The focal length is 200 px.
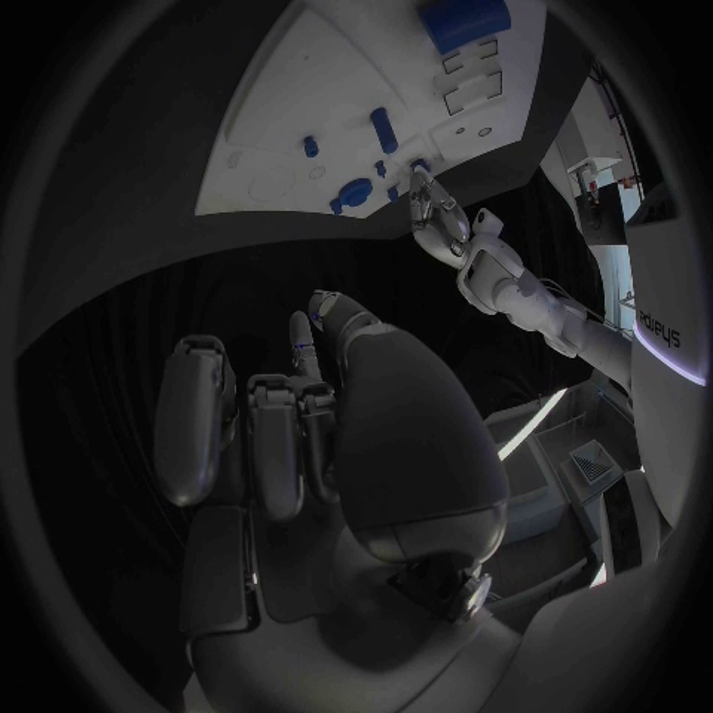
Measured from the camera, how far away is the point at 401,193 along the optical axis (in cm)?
37.8

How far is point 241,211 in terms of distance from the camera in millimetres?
231

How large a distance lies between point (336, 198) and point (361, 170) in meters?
0.072

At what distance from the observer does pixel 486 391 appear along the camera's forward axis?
1014 millimetres

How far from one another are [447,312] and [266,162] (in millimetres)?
896

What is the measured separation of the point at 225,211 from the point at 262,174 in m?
0.070

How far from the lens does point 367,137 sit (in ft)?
0.571

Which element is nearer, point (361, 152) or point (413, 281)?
point (361, 152)

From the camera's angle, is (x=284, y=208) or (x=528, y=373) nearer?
(x=284, y=208)

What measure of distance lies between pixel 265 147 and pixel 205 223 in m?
0.142

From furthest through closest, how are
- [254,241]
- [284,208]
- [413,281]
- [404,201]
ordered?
1. [413,281]
2. [404,201]
3. [254,241]
4. [284,208]

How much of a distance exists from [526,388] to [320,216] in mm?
1420

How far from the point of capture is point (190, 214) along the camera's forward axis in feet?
0.569

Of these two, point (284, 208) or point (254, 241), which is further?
point (254, 241)

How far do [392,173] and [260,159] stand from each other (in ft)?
0.752

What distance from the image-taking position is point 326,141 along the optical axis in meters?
0.161

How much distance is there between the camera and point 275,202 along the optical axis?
0.248 metres

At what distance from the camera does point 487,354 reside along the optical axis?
36.22 inches

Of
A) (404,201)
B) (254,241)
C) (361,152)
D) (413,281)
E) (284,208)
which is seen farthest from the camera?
(413,281)

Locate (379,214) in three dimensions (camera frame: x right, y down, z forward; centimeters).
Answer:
(7.0, -29.8, 47.3)

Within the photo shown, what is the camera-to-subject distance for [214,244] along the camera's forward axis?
0.860ft

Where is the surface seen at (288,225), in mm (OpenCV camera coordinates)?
(-123, -201, 340)

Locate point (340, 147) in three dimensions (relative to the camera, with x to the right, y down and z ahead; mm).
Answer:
(-14, -192, 182)
